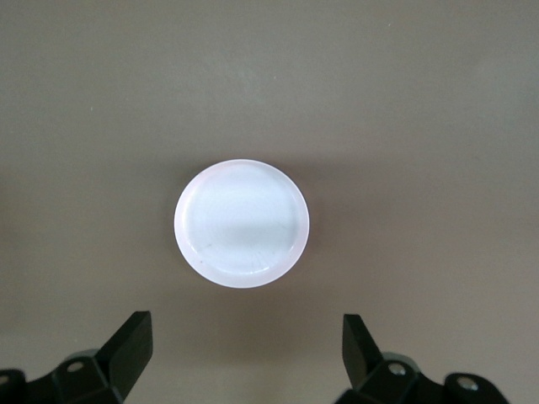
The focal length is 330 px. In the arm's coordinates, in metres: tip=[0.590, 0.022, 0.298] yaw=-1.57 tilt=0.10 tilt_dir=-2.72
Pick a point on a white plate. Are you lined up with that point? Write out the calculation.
White plate: at (242, 215)
Going straight down, the gripper lands at: (252, 201)
Offset right in the picture ≈ -0.015 m
Offset up in the picture ≈ -0.019 m
Picture right, in the arm's axes = (cos(yaw), sin(yaw)) = (cos(-1.57), sin(-1.57)) = (0.001, -1.000)
Picture up, in the arm's axes = (-sin(yaw), cos(yaw)) = (1.000, 0.001)
Move = offset right × picture right + offset up × picture up = -0.015 × (0.001, -1.000) + (-0.019) × (1.000, 0.001) = (-0.019, 0.015) m
Goal = tip + move = (0.590, 0.022) + (-0.019, 0.015) = (0.571, 0.037) m
Length of the move = √((-0.019)² + 0.015²) = 0.024 m
Lined up (within 0.02 m)? 0.024 ≥ 0.02, so no
